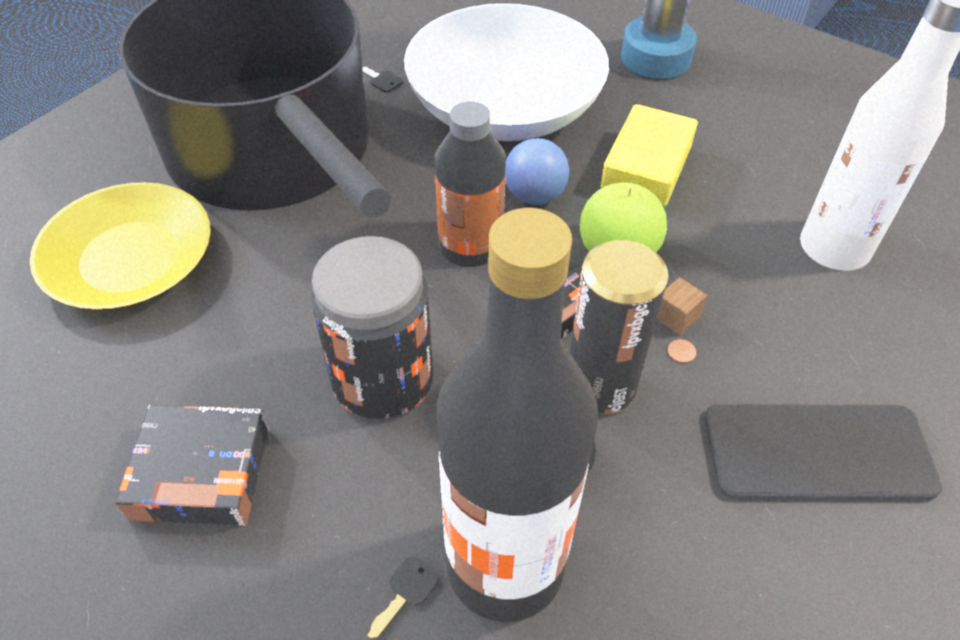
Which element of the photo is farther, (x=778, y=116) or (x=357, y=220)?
(x=778, y=116)

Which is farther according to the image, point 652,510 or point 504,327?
point 652,510

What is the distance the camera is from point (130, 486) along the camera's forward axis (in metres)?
0.539

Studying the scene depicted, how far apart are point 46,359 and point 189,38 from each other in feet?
1.102

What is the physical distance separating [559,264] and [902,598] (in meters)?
0.383

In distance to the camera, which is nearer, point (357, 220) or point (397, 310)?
point (397, 310)

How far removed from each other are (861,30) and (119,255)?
82.86 inches

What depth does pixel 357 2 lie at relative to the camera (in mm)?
948

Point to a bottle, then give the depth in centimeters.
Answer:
(885, 146), 59.9 centimeters

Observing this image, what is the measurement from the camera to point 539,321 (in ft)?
1.043

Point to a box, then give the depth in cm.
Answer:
(194, 465), 54.9 cm

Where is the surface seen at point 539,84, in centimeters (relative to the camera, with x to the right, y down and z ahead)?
(6.1, -24.0, 84.6)

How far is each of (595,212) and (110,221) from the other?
1.360ft

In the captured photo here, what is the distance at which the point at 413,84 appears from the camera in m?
0.763

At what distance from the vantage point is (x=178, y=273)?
2.194 ft

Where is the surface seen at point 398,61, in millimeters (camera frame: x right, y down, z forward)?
(-86, -273, 878)

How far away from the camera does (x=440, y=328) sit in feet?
2.153

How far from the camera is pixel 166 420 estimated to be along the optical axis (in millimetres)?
571

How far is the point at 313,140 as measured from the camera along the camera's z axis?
603 millimetres
